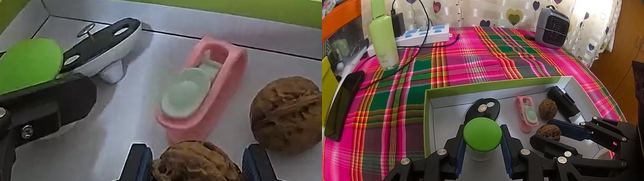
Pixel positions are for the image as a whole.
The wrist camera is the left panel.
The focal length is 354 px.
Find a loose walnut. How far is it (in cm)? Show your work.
Location: (289, 114)
Edges: (263, 87), (316, 145)
Apparent size = √((316 − 263)² + (145 − 87)²) = 79 px
True size ≈ 2.9 cm
Distance from the camera = focal length × true size / apparent size = 354 × 2.9 / 79 = 13.0 cm
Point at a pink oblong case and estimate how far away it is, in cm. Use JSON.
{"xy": [202, 91], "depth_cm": 12.9}
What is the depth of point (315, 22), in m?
0.140
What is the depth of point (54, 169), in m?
0.140
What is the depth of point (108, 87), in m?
0.164
